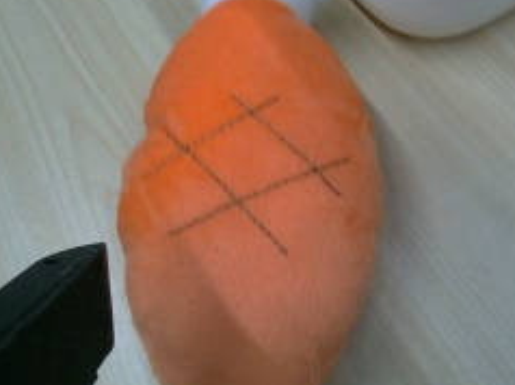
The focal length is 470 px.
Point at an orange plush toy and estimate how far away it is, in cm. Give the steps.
Position in the image: (252, 195)
Edges: (120, 226), (377, 226)
Apparent span = 377 - 120 = 257 px
Physical span ≈ 7.0 cm
Depth = focal length · physical span / apparent span = 470 · 7.0 / 257 = 12.8 cm
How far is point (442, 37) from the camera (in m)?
0.177
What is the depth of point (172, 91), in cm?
13.1
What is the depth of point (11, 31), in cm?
21.2
